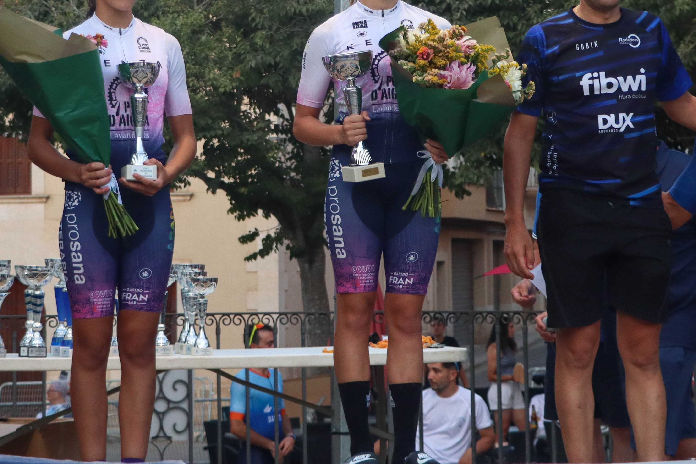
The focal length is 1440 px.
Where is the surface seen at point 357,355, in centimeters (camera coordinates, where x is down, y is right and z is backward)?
(44, 3, -514)

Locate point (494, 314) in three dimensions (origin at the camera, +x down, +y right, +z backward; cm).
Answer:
(52, 93, -926)

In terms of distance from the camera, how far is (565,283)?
16.0 ft

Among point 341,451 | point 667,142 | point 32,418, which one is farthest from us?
point 667,142

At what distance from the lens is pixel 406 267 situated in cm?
504

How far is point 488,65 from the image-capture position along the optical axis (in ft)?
15.7

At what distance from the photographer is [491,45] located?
4912mm

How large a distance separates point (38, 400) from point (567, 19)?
15407 mm

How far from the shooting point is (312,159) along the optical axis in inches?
958

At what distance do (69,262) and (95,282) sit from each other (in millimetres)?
134

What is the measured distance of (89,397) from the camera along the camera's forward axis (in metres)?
5.08

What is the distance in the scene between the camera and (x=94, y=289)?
5.01 meters

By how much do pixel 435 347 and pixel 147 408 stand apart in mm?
3191

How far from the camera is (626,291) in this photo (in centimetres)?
488

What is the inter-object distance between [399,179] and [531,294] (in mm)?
2458

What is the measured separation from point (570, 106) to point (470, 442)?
14.0 ft

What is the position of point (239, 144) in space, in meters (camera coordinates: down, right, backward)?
(-1.45, -1.79, -23.73)

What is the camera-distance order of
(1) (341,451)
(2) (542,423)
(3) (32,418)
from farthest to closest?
1. (3) (32,418)
2. (2) (542,423)
3. (1) (341,451)

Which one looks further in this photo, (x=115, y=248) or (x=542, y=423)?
(x=542, y=423)

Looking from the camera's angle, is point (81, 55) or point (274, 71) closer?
point (81, 55)

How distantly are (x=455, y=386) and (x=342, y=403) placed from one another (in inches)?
217

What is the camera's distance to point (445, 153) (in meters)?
4.96
